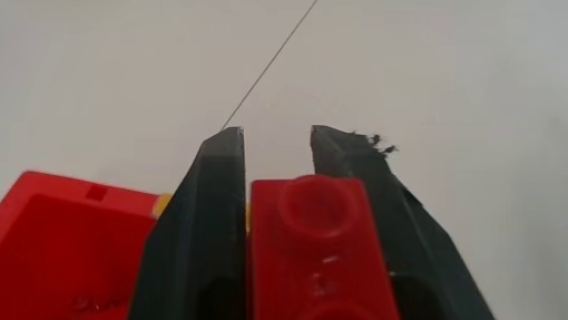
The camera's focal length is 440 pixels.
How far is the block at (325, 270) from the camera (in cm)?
5.8
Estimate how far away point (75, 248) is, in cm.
18.4
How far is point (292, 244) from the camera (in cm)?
6.0
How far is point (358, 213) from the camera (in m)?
0.06
